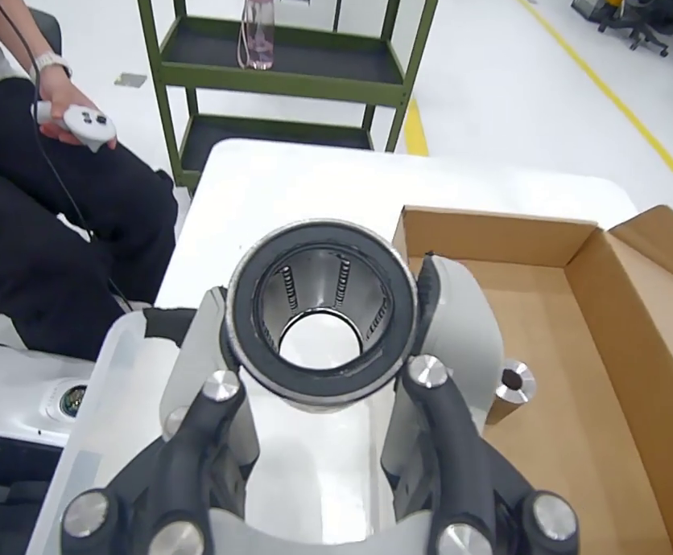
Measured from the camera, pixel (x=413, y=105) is 184 cm away.
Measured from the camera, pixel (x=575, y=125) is 187 cm away.
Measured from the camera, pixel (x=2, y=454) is 49 cm away.
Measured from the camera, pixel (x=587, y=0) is 302 cm away.
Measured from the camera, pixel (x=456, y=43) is 235 cm away.
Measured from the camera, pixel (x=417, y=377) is 9 cm away.
